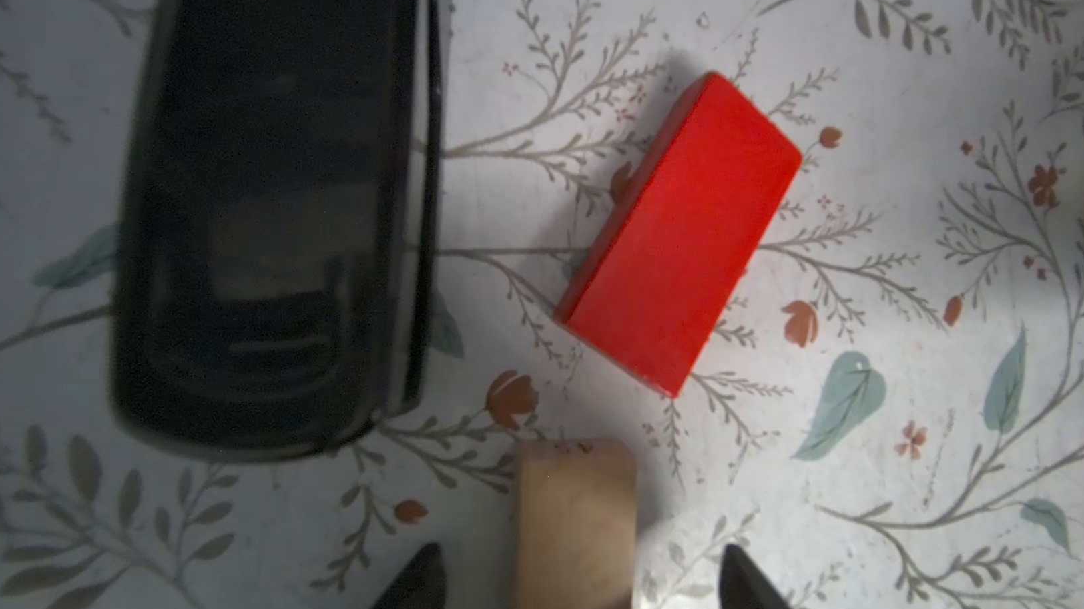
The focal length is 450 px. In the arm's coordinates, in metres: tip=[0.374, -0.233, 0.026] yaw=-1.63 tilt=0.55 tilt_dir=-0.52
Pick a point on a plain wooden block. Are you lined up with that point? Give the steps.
Plain wooden block: at (577, 477)
Spot straight below the gripper: (579, 567)
Offset right in the picture: about -0.002 m
Offset up in the picture: about 0.020 m
Picture right, in the arm's axes = (cos(yaw), sin(yaw)) = (cos(-1.63), sin(-1.63)) = (-0.059, -0.998)
Picture up, in the arm's axes = (-sin(yaw), cos(yaw)) = (0.998, -0.059)
Move = offset right * picture right + offset up * picture up = -0.002 * (-0.059, -0.998) + 0.020 * (0.998, -0.059) = (0.020, 0.001) m
Goal = tip + move = (0.374, -0.233) + (0.020, 0.001) = (0.394, -0.232) m
Length of the move = sqrt(0.020^2 + 0.001^2) = 0.02002 m
Lined up (within 0.02 m)? 0.02002 >= 0.02, so no
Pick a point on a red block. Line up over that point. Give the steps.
Red block: at (671, 252)
Spot straight below the gripper: (579, 567)
Offset right in the picture: about 0.017 m
Offset up in the picture: about 0.062 m
Picture right, in the arm's axes = (cos(yaw), sin(yaw)) = (cos(-1.63), sin(-1.63)) = (-0.059, -0.998)
Picture up, in the arm's axes = (-sin(yaw), cos(yaw)) = (0.998, -0.059)
Move = offset right * picture right + offset up * picture up = 0.017 * (-0.059, -0.998) + 0.062 * (0.998, -0.059) = (0.061, -0.021) m
Goal = tip + move = (0.374, -0.233) + (0.061, -0.021) = (0.435, -0.254) m
Length of the move = sqrt(0.061^2 + (-0.021)^2) = 0.065 m
Lined up already (within 0.02 m)? 0.065 >= 0.02, so no
